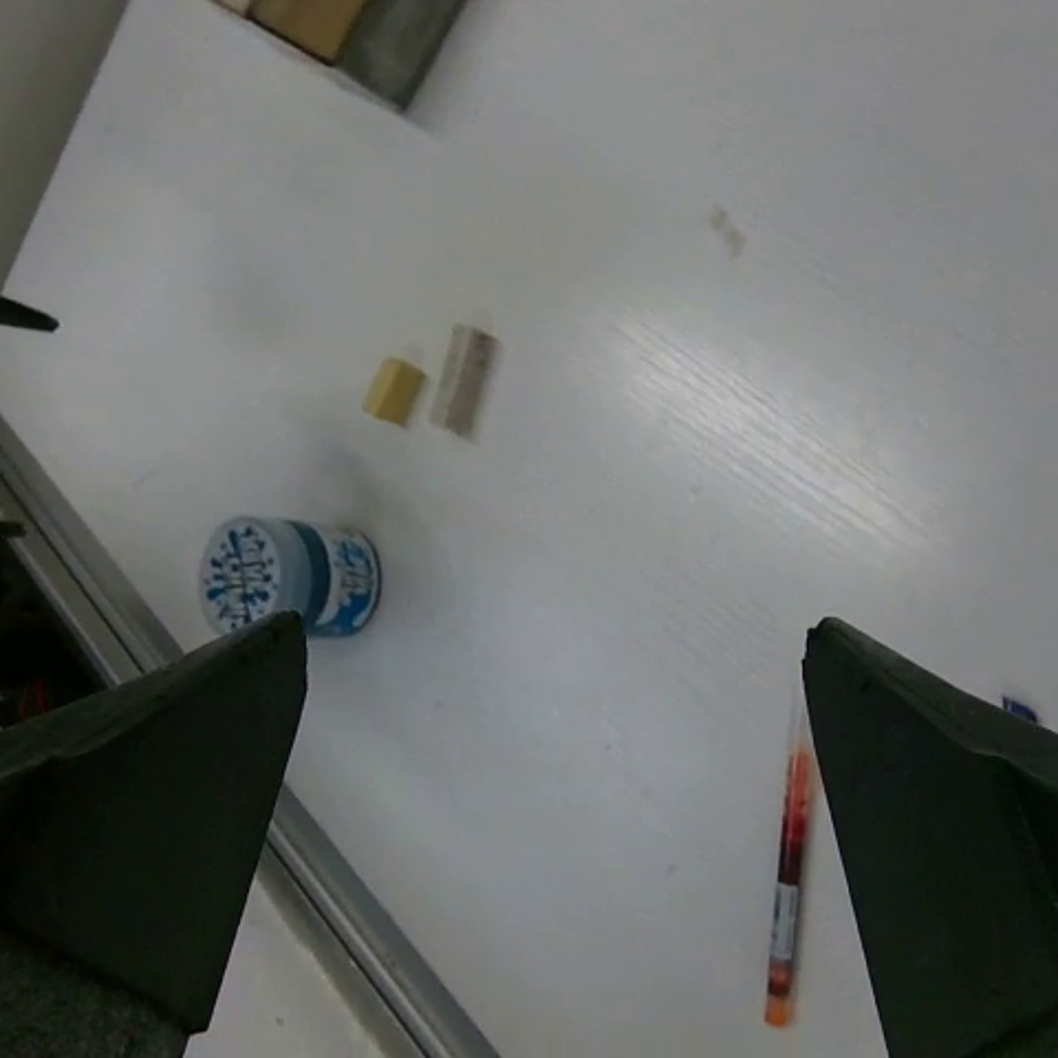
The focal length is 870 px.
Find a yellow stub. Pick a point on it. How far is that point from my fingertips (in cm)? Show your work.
Where the fingertips would meet: pixel (551, 634), depth ≈ 14.9 cm
Yellow stub: pixel (393, 395), depth ≈ 46.7 cm
Forward = object depth − fingertip depth = 46.7 − 14.9 = 31.8 cm
Right of the fingertips ≈ -9.8 cm
Down from the fingertips ≈ -8.8 cm
Straight-line distance = √(forward² + right² + down²) = √(31.8² + (-9.8)² + (-8.8)²) = 34.4 cm
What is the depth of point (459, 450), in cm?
46.0
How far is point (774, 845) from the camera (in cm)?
36.2
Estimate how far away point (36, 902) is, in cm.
7.8
